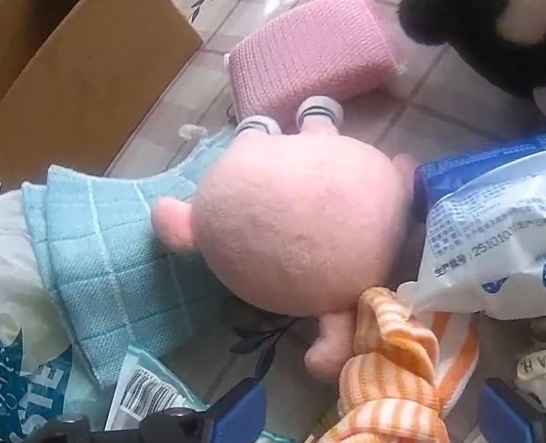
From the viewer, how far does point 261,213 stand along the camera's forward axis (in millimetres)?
203

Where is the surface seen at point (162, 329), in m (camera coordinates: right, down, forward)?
(-0.059, 0.055, 0.255)

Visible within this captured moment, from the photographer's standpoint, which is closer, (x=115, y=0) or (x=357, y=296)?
(x=357, y=296)

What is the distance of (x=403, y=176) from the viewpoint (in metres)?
0.231

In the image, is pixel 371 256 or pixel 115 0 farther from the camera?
pixel 115 0

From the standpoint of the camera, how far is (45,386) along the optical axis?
22.6 cm

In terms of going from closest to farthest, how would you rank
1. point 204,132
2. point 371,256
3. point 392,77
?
point 371,256 → point 392,77 → point 204,132

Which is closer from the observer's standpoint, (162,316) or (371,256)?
(371,256)

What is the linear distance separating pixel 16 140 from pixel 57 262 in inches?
6.98

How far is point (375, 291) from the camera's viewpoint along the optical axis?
7.92 inches

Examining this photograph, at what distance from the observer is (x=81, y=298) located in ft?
0.741

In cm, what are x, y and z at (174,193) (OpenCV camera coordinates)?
(-5.7, -1.7, 28.2)

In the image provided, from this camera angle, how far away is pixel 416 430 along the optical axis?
0.507ft

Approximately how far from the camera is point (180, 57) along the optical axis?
42.9cm

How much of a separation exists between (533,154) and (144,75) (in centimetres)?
33.4

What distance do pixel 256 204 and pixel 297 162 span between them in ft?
0.083

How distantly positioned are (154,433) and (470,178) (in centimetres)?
15.3

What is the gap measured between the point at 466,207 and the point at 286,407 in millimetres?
141

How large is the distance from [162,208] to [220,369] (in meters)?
0.101

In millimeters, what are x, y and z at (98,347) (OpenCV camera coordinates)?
(-89, 60, 233)

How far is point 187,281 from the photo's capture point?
0.255 metres

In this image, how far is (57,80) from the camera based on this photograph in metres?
0.358

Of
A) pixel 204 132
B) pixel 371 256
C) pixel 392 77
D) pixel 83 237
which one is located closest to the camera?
pixel 371 256
